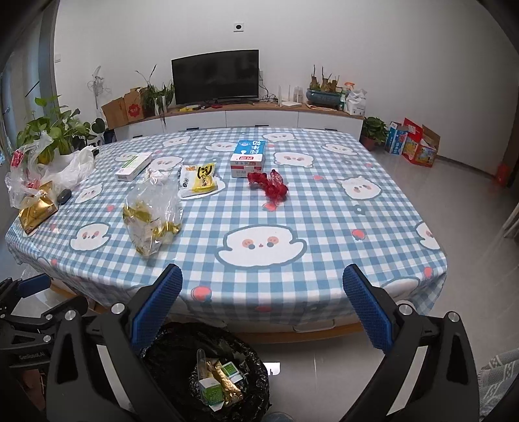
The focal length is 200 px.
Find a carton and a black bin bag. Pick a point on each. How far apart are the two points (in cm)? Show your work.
Carton: pixel (247, 158), depth ≈ 39.7 cm
Black bin bag: pixel (170, 359), depth ≈ 36.4 cm
Difference in the image plane ≈ 52.8 cm
Depth difference = 39.7 − 36.4 = 3.3 cm
Straight-line distance = √(difference in the image plane² + depth difference²) = √(52.8² + 3.3²) = 52.9 cm
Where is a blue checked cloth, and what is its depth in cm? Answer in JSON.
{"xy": [253, 260], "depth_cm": 26.6}
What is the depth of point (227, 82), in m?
1.372
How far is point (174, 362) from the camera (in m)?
0.377
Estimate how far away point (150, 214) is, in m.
0.261
